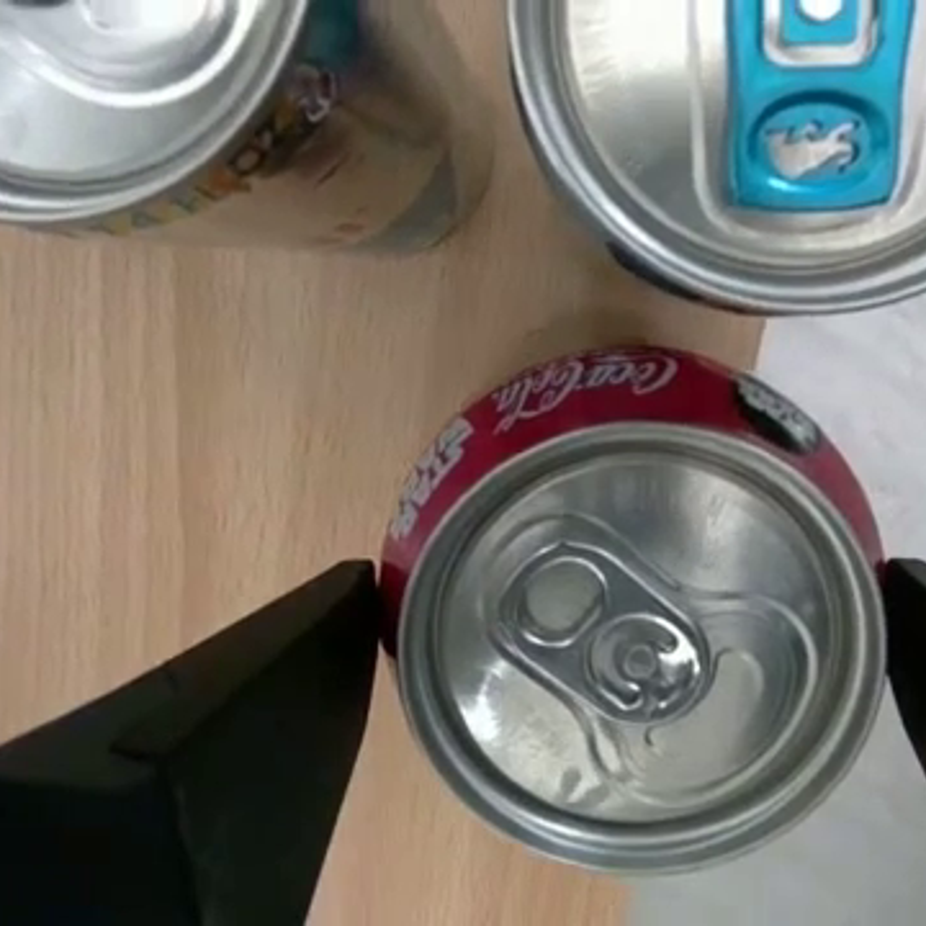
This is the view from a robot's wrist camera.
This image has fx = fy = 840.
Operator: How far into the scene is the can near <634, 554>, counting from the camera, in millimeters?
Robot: Approximately 93 mm.
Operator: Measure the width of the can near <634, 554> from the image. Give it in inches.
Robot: Somewhere near 2.1 in.
